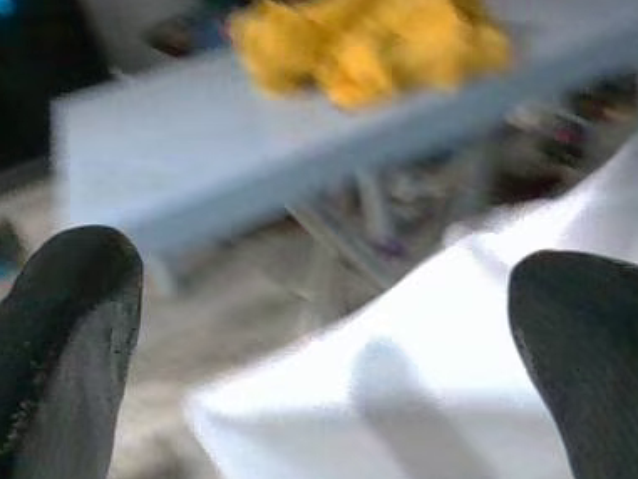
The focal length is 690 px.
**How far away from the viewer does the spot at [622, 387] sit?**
7.6 centimetres.

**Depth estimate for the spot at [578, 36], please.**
73.6 centimetres.

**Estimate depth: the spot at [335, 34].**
76.2 centimetres.

